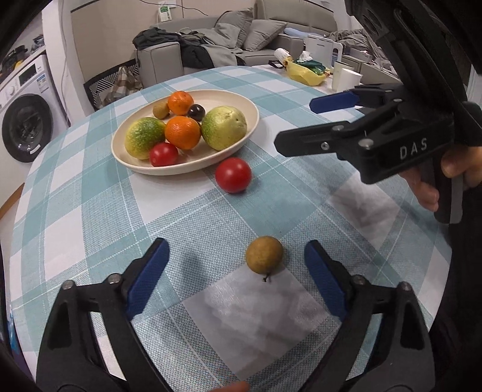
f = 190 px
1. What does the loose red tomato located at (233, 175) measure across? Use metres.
0.031 metres.
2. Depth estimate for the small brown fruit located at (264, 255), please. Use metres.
0.111 metres.
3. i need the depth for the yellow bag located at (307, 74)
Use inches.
22.9 inches.
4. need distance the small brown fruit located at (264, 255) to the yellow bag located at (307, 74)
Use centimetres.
72.5 centimetres.
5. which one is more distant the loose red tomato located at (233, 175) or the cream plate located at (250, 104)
The cream plate.
